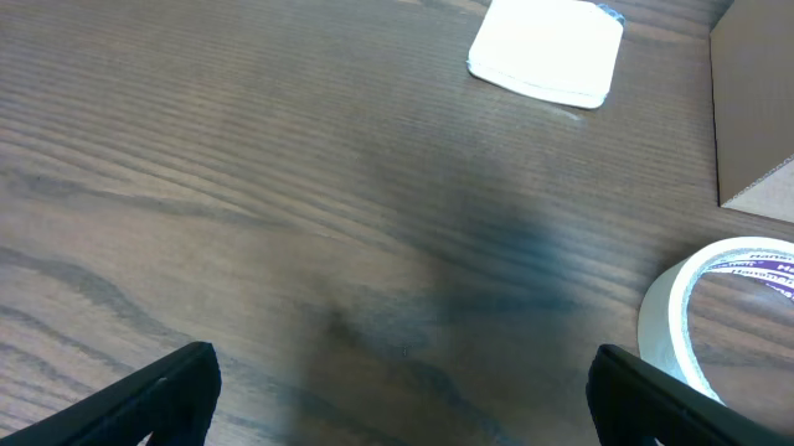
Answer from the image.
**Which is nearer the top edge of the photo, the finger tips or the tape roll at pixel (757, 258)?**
The tape roll at pixel (757, 258).

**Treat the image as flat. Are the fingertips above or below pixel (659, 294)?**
Below.

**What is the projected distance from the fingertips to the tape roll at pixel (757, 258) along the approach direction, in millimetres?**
76 mm.

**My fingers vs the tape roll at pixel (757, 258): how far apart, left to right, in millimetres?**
Right by 153 mm.

